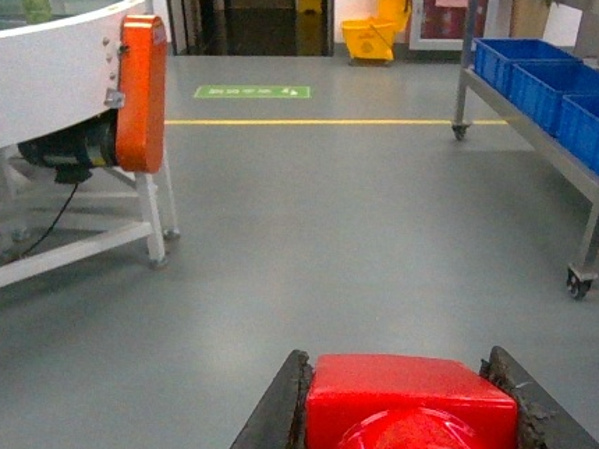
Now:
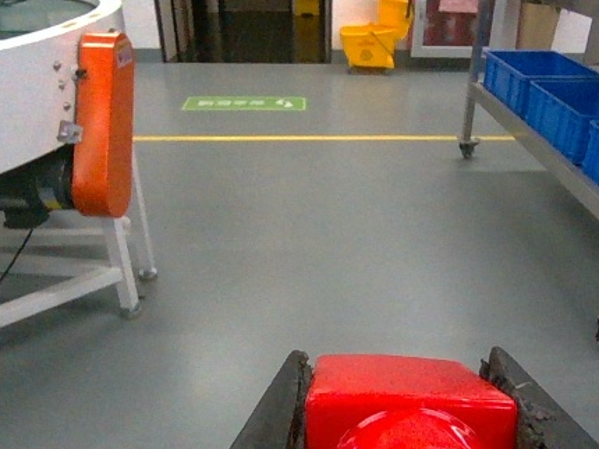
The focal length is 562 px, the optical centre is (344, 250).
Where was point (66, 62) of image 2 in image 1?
[112, 38]
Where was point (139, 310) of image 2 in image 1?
[165, 262]
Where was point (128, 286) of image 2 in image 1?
[157, 239]
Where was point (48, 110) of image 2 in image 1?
[97, 79]
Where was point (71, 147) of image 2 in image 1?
[115, 111]
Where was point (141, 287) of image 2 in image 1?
[166, 244]
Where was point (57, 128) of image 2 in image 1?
[104, 95]
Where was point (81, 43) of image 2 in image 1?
[124, 23]
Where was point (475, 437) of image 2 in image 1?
on the gripper
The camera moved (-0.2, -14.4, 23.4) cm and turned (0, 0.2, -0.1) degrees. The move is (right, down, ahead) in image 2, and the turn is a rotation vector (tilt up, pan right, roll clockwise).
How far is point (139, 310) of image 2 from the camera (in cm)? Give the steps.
In image 1: (165, 262)
Lens distortion: small
Corrected for the turn = (165, 262) rotated by (0, -0.2, 0.1) degrees = (163, 262)
Parallax in y = 262 − 310 = -48 px
Pixels from centre = 262 − 250 = 12 px
Depth = (focal length × move down − pixels from centre × move ahead) ÷ parallax = (562 × (-14.4) − 12 × 23.4) ÷ (-48) = (-8092.8 − 280.8) ÷ (-48) = -8373.6 ÷ (-48) = 174.5 cm
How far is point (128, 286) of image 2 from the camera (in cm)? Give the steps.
In image 1: (157, 239)
Lens distortion: small
Corrected for the turn = (157, 239) rotated by (0, -0.2, 0.1) degrees = (155, 239)
Parallax in y = 239 − 286 = -47 px
Pixels from centre = 239 − 250 = -11 px
Depth = (focal length × move down − pixels from centre × move ahead) ÷ parallax = (562 × (-14.4) − (-11) × 23.4) ÷ (-47) = (-8092.8 − (-257.4)) ÷ (-47) = -7835.4 ÷ (-47) = 166.7 cm
